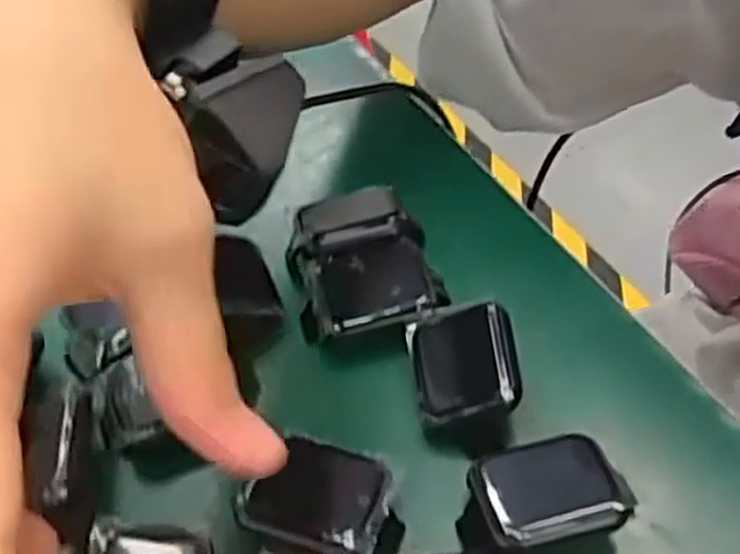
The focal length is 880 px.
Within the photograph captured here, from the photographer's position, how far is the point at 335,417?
0.314m

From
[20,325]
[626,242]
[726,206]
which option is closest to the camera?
[20,325]

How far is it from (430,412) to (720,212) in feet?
0.896

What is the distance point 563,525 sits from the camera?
255 mm

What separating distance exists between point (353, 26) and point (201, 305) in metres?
0.193

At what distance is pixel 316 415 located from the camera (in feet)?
1.032

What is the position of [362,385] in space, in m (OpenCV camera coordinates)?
(-0.003, 0.039, 0.317)

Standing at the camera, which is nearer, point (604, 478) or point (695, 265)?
point (604, 478)

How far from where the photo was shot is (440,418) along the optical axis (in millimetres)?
288

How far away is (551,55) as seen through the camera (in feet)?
1.115

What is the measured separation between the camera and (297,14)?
0.326 metres

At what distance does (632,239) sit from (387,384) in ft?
3.035

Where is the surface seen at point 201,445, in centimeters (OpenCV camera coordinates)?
(-3.5, 3.5, 18.1)

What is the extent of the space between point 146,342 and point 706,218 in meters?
0.402

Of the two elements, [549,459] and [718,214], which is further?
[718,214]

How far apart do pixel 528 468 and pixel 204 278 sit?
0.448 feet

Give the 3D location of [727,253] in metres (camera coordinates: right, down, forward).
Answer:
(0.197, -0.013, 0.479)

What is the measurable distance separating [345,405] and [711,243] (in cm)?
27.7

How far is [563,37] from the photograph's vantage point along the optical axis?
32.6cm

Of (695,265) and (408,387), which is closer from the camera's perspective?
(408,387)

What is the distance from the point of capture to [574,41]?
32.4 cm

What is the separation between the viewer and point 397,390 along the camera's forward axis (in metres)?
0.315

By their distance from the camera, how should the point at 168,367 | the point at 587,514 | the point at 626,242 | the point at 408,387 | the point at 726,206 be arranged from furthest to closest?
the point at 626,242
the point at 726,206
the point at 408,387
the point at 587,514
the point at 168,367
